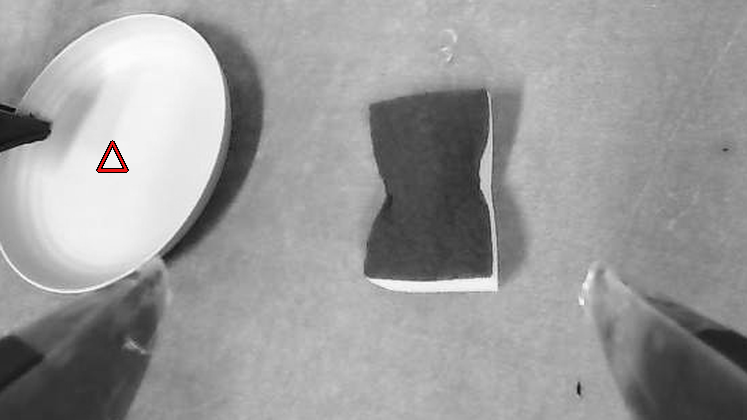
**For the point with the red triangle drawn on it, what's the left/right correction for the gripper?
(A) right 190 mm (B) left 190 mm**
(B) left 190 mm

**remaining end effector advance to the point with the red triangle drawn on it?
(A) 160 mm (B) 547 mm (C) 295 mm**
(C) 295 mm

